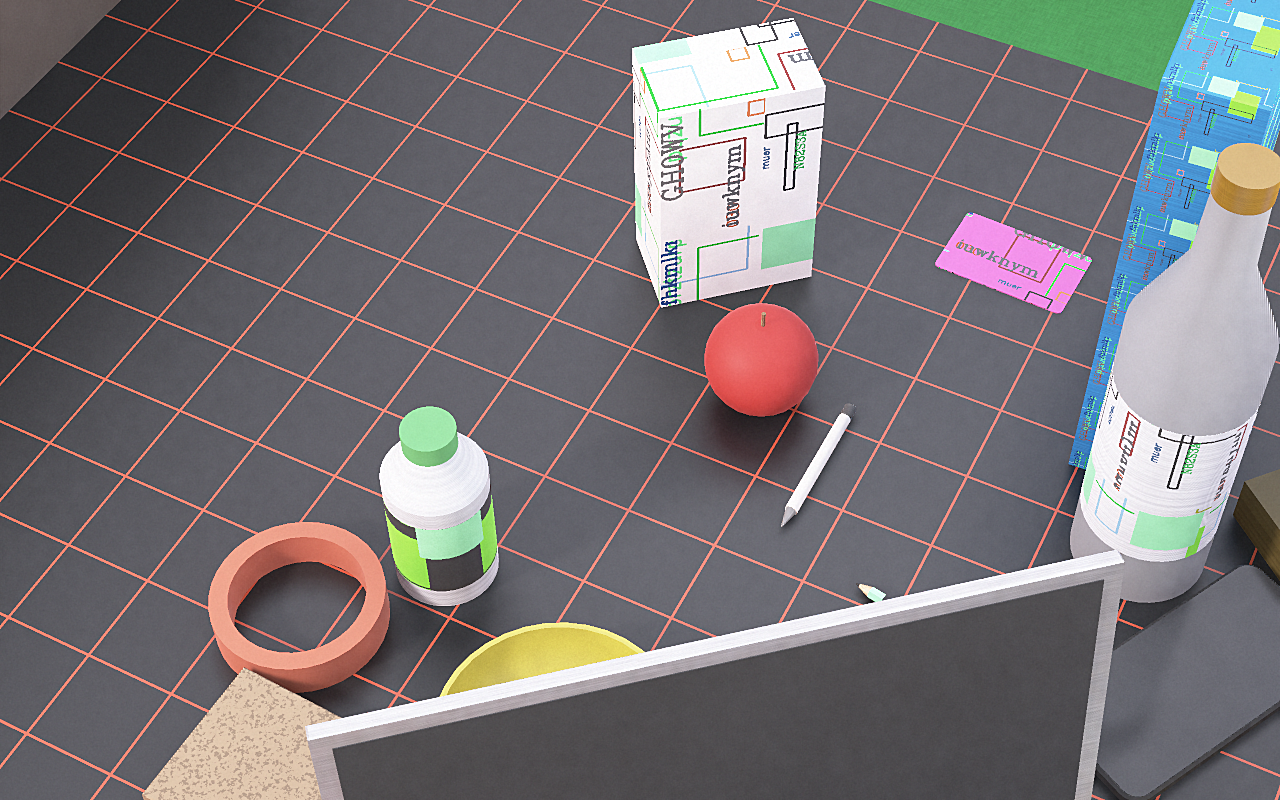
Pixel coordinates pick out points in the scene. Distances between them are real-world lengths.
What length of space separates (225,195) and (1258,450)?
672 millimetres

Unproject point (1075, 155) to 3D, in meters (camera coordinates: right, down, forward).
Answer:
(0.289, -0.162, 1.385)

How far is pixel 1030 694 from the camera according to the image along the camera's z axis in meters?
0.950

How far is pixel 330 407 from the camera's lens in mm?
1257

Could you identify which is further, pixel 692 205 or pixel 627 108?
pixel 627 108

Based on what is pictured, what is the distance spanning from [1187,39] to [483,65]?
1.902 feet

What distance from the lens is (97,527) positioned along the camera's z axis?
120.3 cm

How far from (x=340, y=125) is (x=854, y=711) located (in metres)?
0.654

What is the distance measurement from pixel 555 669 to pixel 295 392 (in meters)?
0.263

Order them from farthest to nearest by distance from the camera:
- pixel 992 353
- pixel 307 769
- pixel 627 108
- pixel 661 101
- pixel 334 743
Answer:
pixel 627 108
pixel 992 353
pixel 661 101
pixel 307 769
pixel 334 743

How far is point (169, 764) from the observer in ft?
3.541

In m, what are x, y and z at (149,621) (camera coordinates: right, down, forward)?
(-0.273, 0.123, 1.162)

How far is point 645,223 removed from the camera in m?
1.295

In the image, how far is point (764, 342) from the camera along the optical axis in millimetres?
1206

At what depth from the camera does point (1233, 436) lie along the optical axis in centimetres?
105.3

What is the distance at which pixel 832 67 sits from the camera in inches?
56.79

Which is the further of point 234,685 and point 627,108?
point 627,108

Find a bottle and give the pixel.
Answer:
(439, 510)
